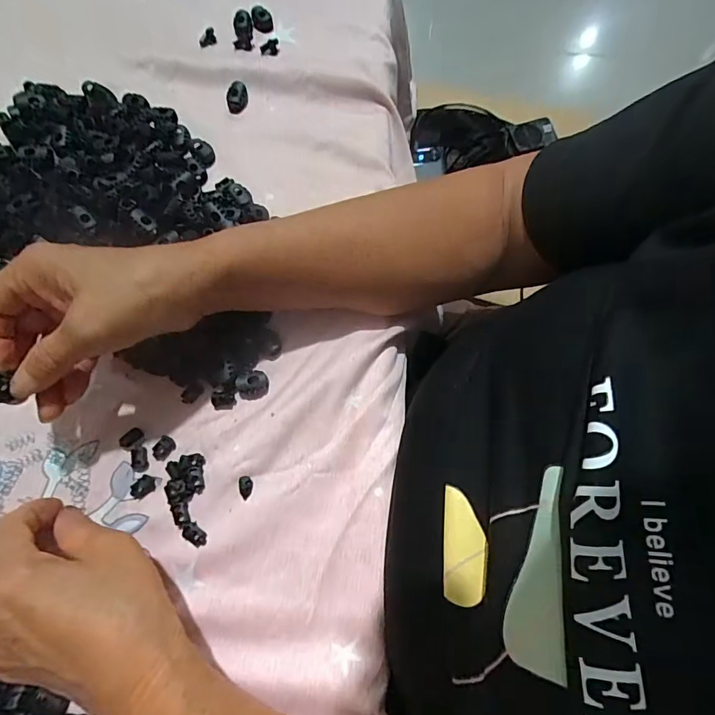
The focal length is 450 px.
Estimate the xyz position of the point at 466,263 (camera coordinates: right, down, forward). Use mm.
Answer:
(73, -63, 300)

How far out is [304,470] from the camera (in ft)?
0.990

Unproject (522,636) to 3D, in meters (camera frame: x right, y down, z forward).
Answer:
(0.067, 0.113, 0.181)

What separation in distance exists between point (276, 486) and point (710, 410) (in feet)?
0.788

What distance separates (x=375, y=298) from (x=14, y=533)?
0.251 m

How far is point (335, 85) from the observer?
38.9 centimetres

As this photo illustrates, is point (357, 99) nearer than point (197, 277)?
No

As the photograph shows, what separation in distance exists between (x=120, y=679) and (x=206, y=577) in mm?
79

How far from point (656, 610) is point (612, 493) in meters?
0.039

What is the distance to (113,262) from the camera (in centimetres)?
25.3

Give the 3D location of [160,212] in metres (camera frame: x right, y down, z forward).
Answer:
(-0.148, -0.109, 0.337)

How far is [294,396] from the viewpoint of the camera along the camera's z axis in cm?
31.6

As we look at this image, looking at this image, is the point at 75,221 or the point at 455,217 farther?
the point at 75,221

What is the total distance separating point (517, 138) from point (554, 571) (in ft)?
1.865

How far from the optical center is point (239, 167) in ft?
1.243

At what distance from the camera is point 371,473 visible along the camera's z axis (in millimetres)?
300

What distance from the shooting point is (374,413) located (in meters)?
0.315

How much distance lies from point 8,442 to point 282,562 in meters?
0.214

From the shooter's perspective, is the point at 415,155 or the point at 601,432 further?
the point at 415,155

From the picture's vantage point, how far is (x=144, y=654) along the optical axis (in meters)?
0.215

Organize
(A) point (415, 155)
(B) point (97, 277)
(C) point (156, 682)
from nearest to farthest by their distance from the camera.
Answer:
(C) point (156, 682)
(B) point (97, 277)
(A) point (415, 155)

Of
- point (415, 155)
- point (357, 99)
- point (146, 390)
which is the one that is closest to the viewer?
point (146, 390)

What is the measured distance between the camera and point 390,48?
406 millimetres
